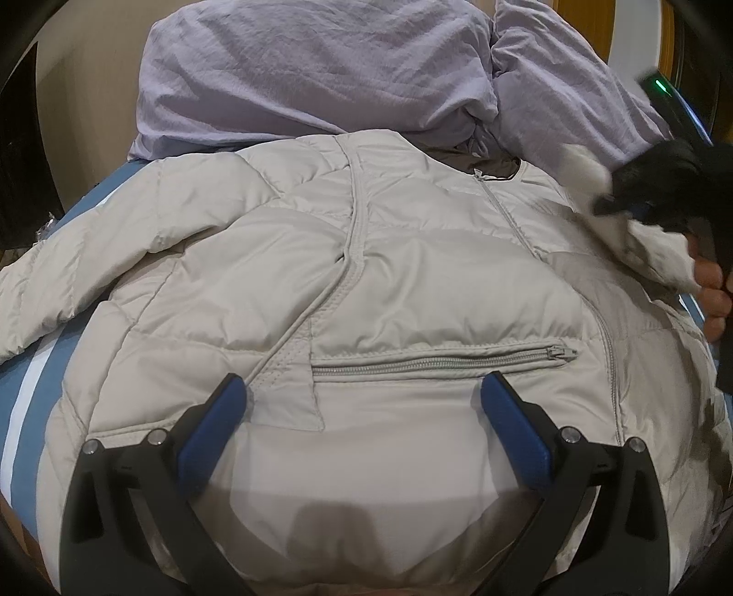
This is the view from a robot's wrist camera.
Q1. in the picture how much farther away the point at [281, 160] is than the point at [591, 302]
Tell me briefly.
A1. In this image, the point at [281, 160] is behind the point at [591, 302] by roughly 10.8 cm.

